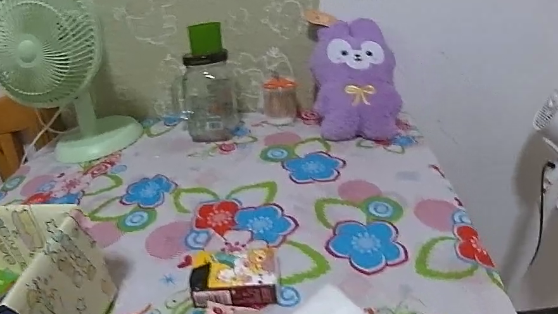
The picture puts the purple plush toy at a depth of 56.7 centimetres.
The breadth of the purple plush toy is about 12.0 centimetres.
